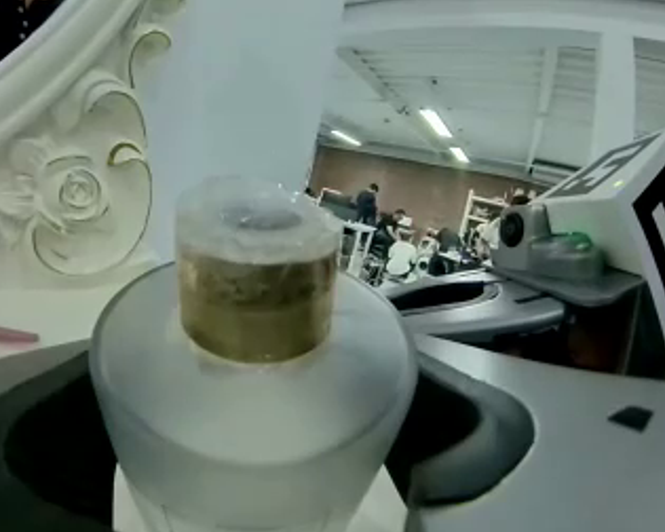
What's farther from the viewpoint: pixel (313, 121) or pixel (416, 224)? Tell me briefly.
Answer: Pixel (416, 224), I'd say.
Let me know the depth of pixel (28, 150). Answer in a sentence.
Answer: The depth is 0.16 m.
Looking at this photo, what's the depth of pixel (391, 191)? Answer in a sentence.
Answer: It's roughly 5.36 m from the lens.
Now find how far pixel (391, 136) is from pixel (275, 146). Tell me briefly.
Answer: roughly 4.55 m
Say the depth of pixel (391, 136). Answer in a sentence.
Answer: I'd estimate 4.58 m.
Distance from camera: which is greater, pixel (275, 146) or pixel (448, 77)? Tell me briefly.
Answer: pixel (448, 77)
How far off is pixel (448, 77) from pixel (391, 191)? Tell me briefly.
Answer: 2.34 m
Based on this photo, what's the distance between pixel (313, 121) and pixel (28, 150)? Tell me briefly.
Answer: Close to 0.48 m.
